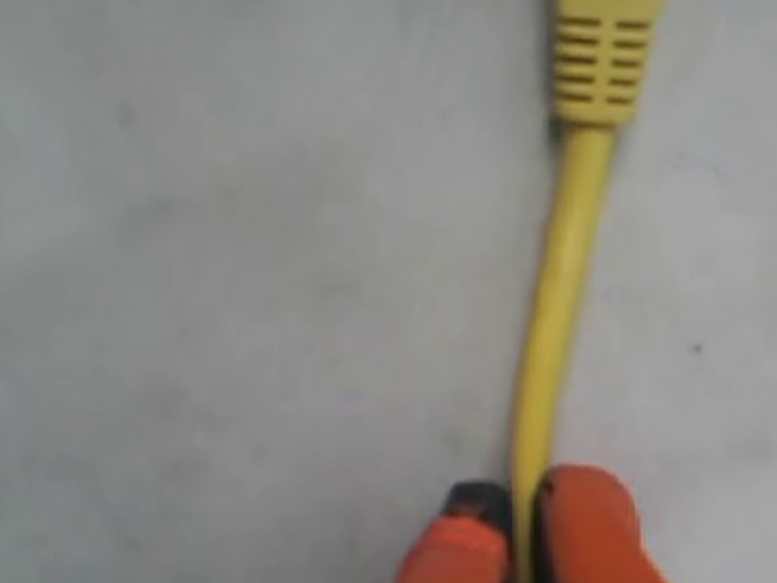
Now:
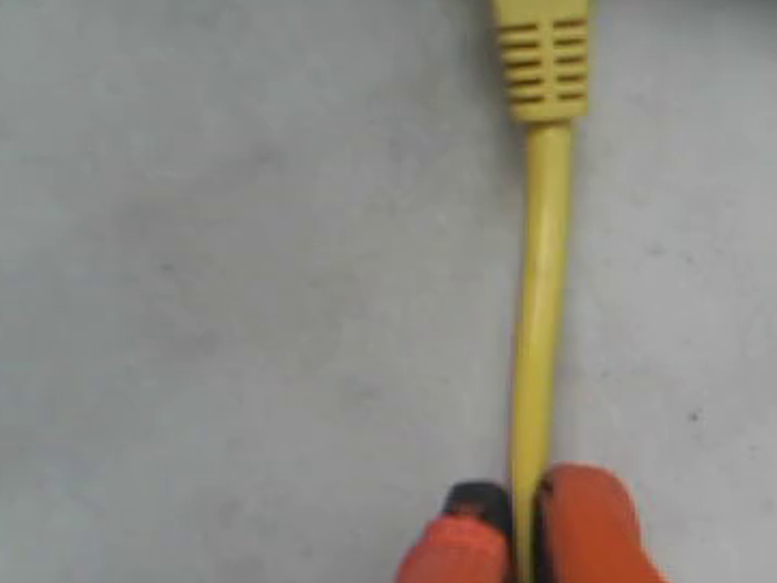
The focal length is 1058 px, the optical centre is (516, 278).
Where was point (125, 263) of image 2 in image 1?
[77, 107]
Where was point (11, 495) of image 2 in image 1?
out of view
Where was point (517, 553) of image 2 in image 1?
on the gripper
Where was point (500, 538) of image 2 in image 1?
on the gripper
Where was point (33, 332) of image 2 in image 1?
out of view
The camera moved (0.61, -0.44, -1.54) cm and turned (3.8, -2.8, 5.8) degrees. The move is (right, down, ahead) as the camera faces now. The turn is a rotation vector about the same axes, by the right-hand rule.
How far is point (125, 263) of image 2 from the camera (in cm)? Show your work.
Same point in image 1: (77, 107)
Lens distortion: small
Without the rotation = (77, 107) rotated by (-3.8, 2.8, -5.8) degrees = (128, 222)
Parallax in y = 222 - 263 = -41 px
Pixels from centre = 222 - 278 = -56 px
Depth = (focal length * move down - pixels from centre * move ahead) / parallax = (1058 * (-0.44) - (-56) * (-1.54)) / (-41) = (-465.52 - 86.24) / (-41) = -551.76 / (-41) = 13.5 cm
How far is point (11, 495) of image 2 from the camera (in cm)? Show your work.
Same point in image 1: out of view, so can't triangulate
Depth ≈ 13.2 cm
